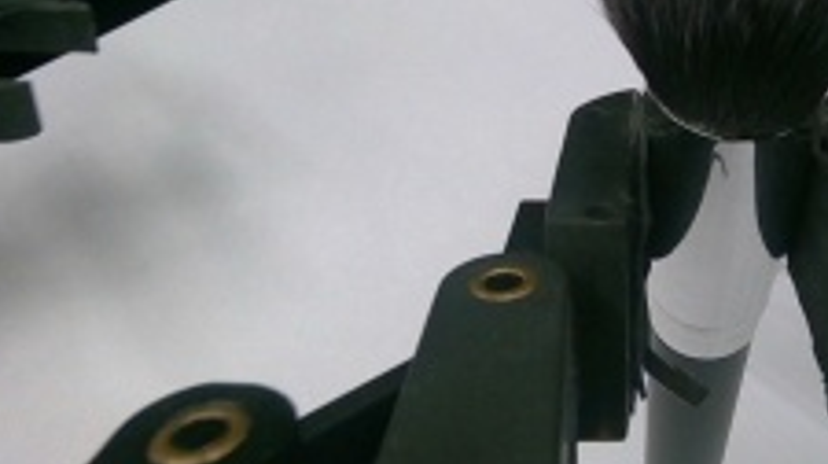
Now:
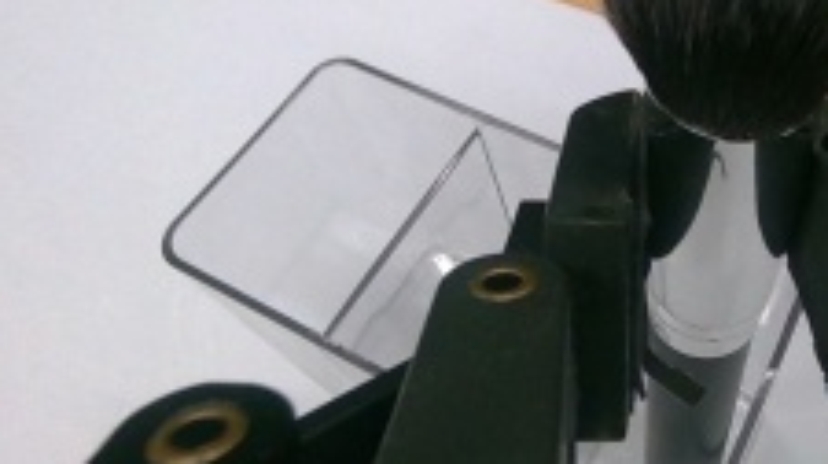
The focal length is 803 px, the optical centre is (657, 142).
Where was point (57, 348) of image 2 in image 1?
hidden
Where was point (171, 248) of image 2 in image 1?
hidden
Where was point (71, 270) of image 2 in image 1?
hidden
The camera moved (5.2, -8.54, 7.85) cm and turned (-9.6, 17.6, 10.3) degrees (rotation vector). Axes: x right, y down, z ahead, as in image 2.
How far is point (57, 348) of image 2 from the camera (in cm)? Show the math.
Same point in image 1: hidden, so can't triangulate
Depth by eye ≈ 26.1 cm
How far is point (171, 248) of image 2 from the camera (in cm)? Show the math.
Same point in image 1: hidden, so can't triangulate
Depth by eye ≈ 16.8 cm
